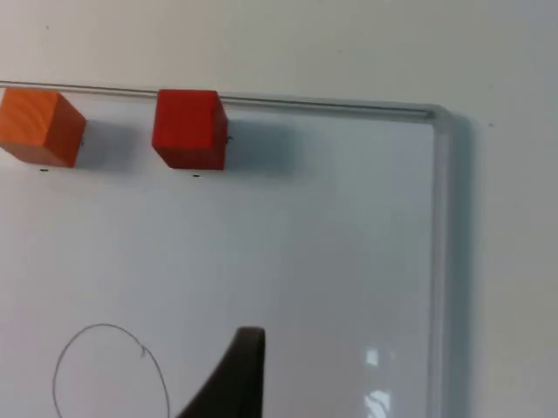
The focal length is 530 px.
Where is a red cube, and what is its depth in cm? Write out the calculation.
Location: (190, 117)
Edge pixels: (188, 168), (191, 90)
Apparent span = √((191 - 188)² + (168 - 90)²) = 78 px
Real span ≈ 6.5 cm
Distance from the camera = focal length · real span / apparent span = 530 · 6.5 / 78 = 44.2 cm
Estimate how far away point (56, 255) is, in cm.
46.2
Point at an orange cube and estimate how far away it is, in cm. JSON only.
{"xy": [41, 126], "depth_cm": 43.6}
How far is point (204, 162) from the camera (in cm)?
44.9
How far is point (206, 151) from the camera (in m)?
0.424
